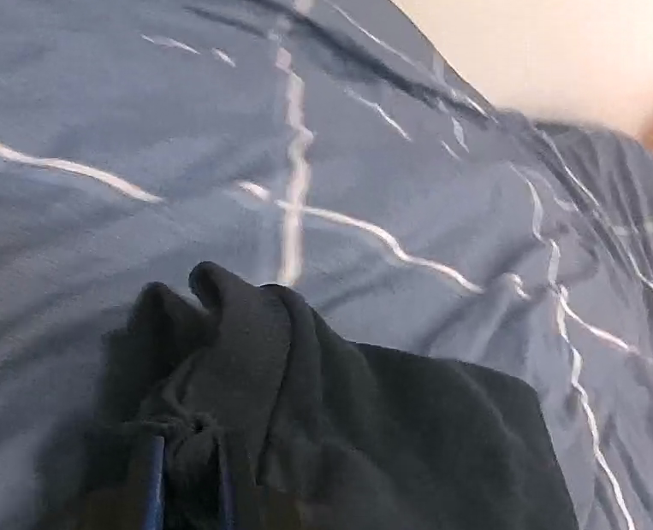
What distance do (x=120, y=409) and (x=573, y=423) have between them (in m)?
0.347

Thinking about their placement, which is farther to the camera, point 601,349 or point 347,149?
point 601,349

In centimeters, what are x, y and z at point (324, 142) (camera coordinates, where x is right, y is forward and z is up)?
(0.1, 40.6, 9.5)

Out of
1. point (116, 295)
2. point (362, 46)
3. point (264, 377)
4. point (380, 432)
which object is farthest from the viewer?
point (362, 46)

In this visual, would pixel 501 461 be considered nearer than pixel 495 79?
Yes

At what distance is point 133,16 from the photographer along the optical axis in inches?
18.31

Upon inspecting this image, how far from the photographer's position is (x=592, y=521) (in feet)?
1.000

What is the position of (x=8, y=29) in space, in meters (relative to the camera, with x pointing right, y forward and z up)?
(-0.243, 0.341, 0.202)

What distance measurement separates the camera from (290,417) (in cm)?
16.5

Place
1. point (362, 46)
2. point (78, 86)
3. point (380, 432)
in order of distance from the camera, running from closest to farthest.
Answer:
point (380, 432) < point (78, 86) < point (362, 46)

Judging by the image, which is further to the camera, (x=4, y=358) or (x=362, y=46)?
(x=362, y=46)

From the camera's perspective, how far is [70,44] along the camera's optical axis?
14.13 inches

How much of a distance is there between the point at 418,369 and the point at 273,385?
0.078 meters

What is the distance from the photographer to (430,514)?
0.178 m

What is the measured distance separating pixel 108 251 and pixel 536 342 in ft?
1.079

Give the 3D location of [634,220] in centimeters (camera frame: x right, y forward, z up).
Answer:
(59.6, 87.8, 9.4)

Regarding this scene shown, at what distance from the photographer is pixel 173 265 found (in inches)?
9.78

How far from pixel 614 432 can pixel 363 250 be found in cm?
29.3

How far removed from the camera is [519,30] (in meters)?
1.038

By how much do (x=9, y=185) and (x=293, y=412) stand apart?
0.603 ft

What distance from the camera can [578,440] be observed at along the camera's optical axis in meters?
0.361

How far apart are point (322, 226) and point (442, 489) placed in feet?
0.595

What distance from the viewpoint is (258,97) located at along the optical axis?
41.9cm
